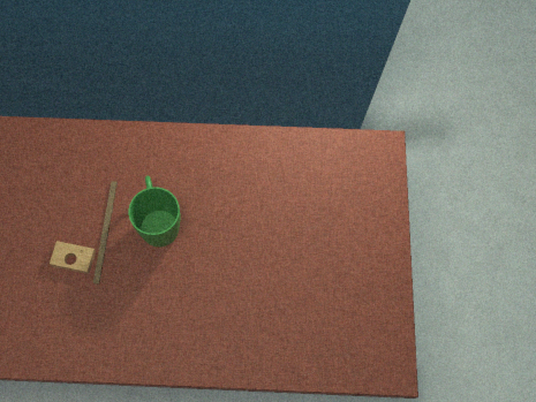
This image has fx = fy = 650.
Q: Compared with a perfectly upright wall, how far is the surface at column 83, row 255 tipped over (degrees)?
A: 90 degrees
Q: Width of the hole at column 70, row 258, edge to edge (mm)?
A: 23 millimeters
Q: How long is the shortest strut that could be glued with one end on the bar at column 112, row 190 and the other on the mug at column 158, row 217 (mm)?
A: 58 millimeters
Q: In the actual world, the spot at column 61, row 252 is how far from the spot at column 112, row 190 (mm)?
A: 154 millimeters
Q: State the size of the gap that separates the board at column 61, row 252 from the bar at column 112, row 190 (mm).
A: 7 millimeters
